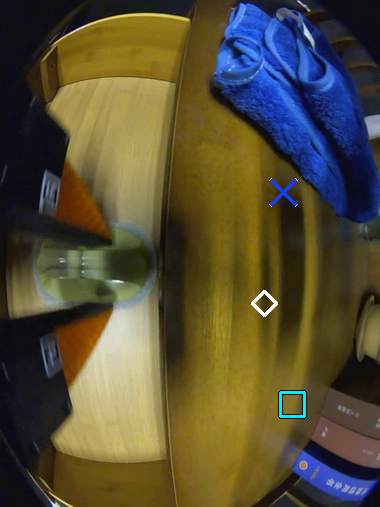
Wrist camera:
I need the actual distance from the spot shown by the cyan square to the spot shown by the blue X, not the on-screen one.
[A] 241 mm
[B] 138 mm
B

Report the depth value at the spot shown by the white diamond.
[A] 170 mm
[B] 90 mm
B

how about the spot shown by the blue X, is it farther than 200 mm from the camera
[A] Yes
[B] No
B

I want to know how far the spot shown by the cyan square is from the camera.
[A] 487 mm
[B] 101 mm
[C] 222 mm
B

